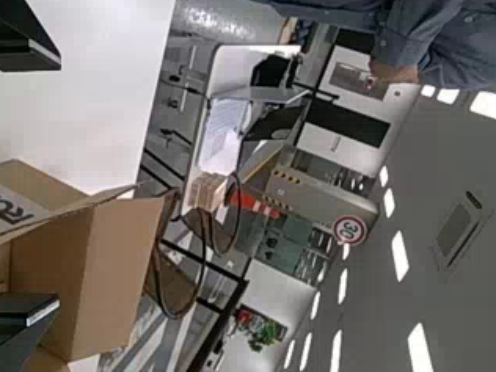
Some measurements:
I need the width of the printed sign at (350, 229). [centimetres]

approximately 43.9 cm

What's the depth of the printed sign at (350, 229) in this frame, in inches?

approximately 185.1 in

